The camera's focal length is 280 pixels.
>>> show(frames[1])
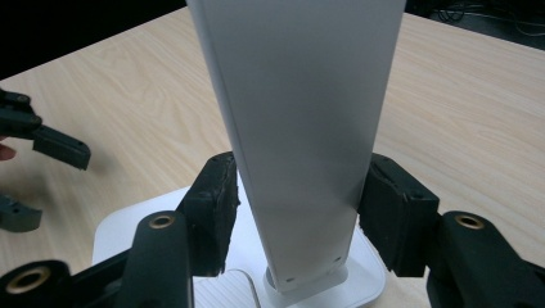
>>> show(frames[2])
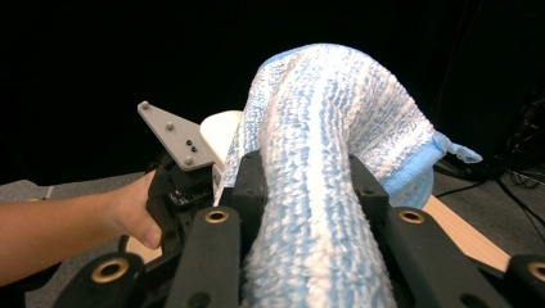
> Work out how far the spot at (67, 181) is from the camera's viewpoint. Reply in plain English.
The range from the camera to the spot at (67, 181) is 1.202 metres.
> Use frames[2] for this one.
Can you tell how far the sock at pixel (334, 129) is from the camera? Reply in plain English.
Along the camera's viewing axis, the sock at pixel (334, 129) is 0.091 metres out.
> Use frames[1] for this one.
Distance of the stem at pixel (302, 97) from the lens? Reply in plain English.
The depth at the stem at pixel (302, 97) is 0.060 metres.
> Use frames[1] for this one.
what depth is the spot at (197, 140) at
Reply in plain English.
The estimated depth of the spot at (197, 140) from the camera is 0.267 metres.
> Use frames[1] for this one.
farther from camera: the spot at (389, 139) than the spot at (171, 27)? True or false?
False.
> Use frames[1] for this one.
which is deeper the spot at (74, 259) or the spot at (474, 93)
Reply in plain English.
Of the spot at (74, 259) and the spot at (474, 93), the one with the larger depth is the spot at (474, 93).
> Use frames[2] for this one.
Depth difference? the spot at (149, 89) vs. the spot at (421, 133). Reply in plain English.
Along the optical axis, the spot at (149, 89) is offset behind the spot at (421, 133) by 0.976 metres.
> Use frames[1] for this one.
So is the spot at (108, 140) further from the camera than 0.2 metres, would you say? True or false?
True.
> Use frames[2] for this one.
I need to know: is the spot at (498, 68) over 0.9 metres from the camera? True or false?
True.
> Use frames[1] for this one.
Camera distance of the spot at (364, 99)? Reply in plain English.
The camera sees the spot at (364, 99) at a depth of 0.064 metres.
